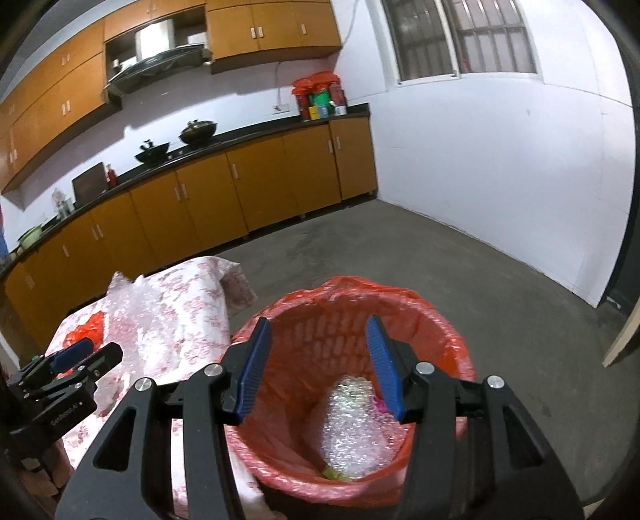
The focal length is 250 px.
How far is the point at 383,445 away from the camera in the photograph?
0.292 metres

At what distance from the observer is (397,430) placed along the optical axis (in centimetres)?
30.5

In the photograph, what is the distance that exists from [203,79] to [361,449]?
250.3 centimetres

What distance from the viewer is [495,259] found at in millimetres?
1099

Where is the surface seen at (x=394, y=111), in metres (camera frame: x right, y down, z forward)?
(0.537, -1.073, 1.495)

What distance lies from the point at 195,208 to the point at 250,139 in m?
0.612

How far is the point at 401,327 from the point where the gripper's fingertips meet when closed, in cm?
23.0

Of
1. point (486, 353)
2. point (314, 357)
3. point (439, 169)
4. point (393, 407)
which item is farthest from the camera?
point (439, 169)

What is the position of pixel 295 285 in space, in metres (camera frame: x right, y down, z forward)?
(-0.125, 0.129, 1.256)

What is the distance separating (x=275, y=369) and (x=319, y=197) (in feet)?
5.631

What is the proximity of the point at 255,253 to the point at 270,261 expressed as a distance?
193mm

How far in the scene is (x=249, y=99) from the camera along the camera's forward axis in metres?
1.803

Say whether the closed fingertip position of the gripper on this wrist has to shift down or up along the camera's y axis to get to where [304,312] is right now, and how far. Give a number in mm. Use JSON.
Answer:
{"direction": "down", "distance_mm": 39}

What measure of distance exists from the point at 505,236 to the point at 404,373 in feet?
4.669

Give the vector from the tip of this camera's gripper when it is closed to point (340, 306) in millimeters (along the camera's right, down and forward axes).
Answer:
(28, 30, 221)

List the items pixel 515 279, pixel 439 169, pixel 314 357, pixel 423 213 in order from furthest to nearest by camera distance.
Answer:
pixel 423 213
pixel 439 169
pixel 515 279
pixel 314 357

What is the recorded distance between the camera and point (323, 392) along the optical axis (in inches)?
15.82

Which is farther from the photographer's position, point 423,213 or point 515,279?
point 423,213

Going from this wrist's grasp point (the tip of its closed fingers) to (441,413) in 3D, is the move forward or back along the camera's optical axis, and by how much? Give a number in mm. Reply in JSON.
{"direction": "back", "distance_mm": 74}

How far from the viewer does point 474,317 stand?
2.721 feet

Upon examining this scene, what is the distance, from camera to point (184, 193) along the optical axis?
1.463 meters

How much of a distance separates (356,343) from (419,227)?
1361 mm

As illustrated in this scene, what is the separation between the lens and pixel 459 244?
128.6cm

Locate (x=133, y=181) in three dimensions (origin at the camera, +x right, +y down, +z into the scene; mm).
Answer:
(-1271, -537, 1263)

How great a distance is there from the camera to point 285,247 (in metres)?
1.645

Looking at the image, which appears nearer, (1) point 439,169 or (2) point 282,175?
(1) point 439,169
